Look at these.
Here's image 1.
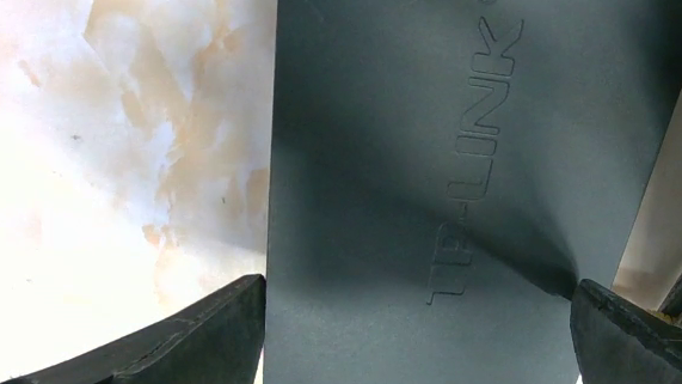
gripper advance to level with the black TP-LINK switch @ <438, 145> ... 0.017 metres.
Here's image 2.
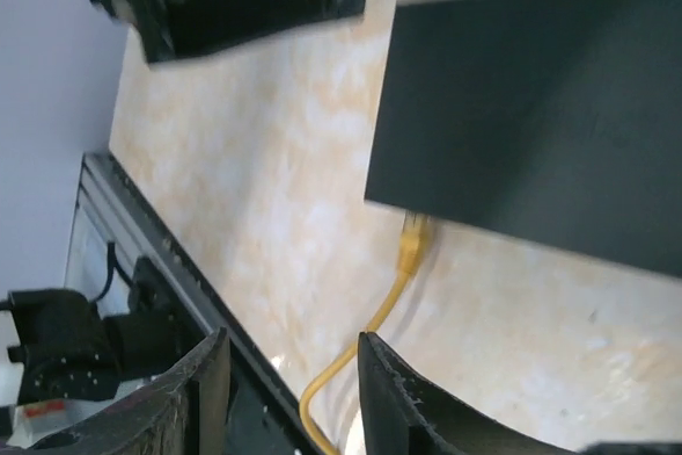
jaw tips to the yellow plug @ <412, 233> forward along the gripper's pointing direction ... 0.099 metres.
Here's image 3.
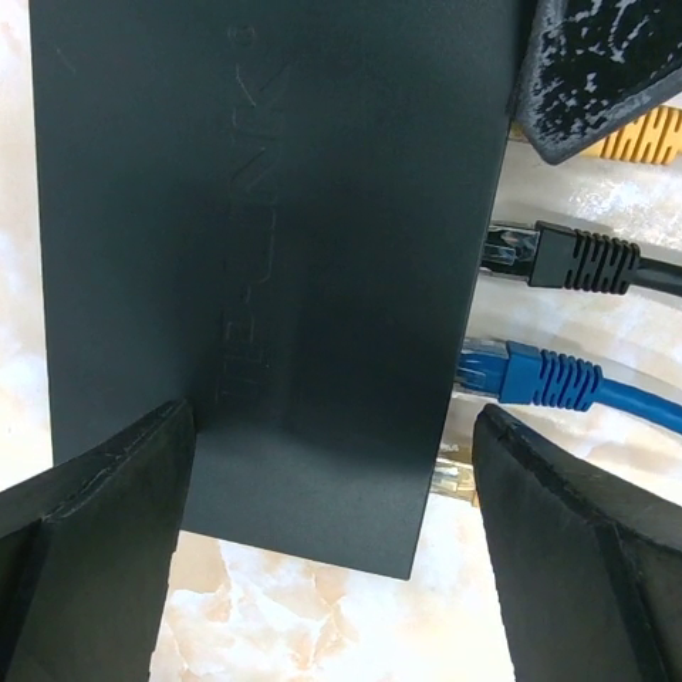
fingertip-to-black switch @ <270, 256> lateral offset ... Left 0.013 metres.
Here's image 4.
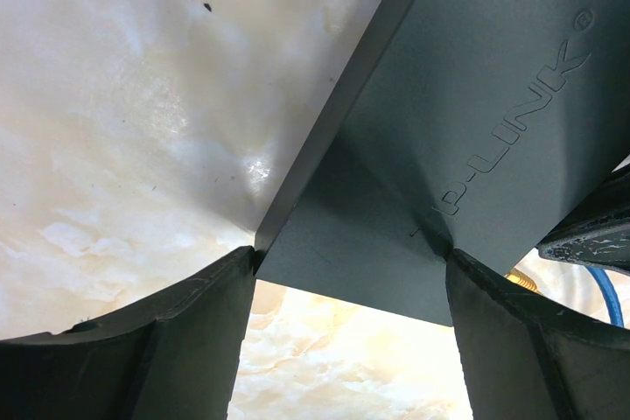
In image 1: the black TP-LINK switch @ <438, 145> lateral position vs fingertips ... Right 0.006 metres.
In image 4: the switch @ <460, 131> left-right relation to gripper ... Right.
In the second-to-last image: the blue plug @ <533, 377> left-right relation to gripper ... Right.
